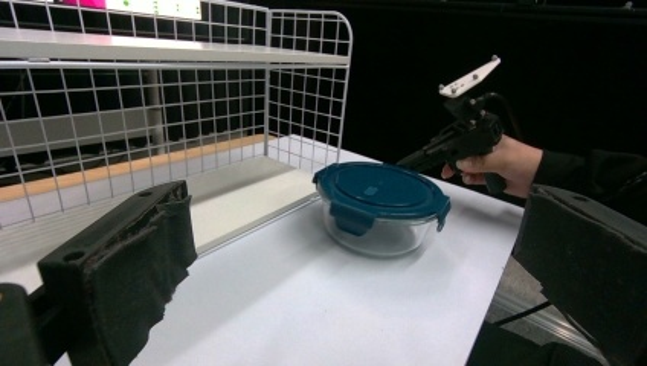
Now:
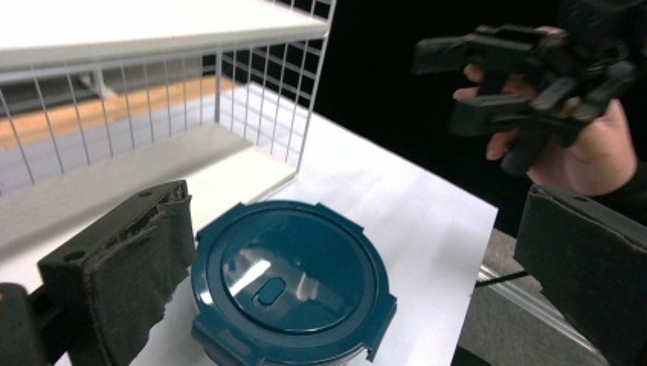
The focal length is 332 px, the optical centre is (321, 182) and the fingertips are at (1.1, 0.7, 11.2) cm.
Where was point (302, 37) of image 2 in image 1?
[328, 65]
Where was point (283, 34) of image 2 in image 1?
[310, 60]
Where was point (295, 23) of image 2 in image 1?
[320, 55]
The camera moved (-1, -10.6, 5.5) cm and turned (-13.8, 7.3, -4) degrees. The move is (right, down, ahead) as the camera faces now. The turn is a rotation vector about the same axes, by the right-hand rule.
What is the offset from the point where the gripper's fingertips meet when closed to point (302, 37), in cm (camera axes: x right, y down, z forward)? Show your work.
Same point in image 1: (328, 65)
Lens distortion: small
Corrected for the turn = (328, 65) rotated by (13.8, -7.3, 4) degrees = (296, -37)
Parallax in y = -37 − 37 = -74 px
Pixels from centre = -37 − 182 = -219 px
Depth = (focal length × move down − pixels from centre × move ahead) / parallax = (332 × (-10.6) − (-219) × 5.5) / (-74) = (-3519.2 − (-1204.5)) / (-74) = -2314.7 / (-74) = 31.3 cm
Right of the camera = (x − centre x) × depth / focal length = (302 − 321) × 31.3 / 332 = -1.8 cm
Down from the camera = (y − centre y) × depth / focal length = (37 − 182) × 31.3 / 332 = -13.7 cm
From the fingertips = (right, down, depth) − fingertips = (-1.8, -13.7, 31.3) − (1.1, 0.7, 11.2) = (-2.9, -14.4, 20.1) cm
Would closing now pinch that exact spot? no
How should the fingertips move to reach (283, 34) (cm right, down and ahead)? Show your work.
Same point in image 1: (310, 60)
Lens distortion: small
Corrected for the turn = (310, 60) rotated by (13.8, -7.3, 4) degrees = (276, -46)
Parallax in y = -46 − 34 = -80 px
Pixels from centre = -46 − 182 = -228 px
Depth = (focal length × move down − pixels from centre × move ahead) / parallax = (332 × (-10.6) − (-228) × 5.5) / (-80) = (-3519.2 − (-1254)) / (-80) = -2265.2 / (-80) = 28.3 cm
Right of the camera ≈ -3.4 cm
Down from the camera ≈ -12.8 cm
From the fingertips = (right, down, depth) − fingertips = (-3.4, -12.8, 28.3) − (1.1, 0.7, 11.2) = (-4.5, -13.5, 17.1) cm
Would closing now pinch that exact spot? no
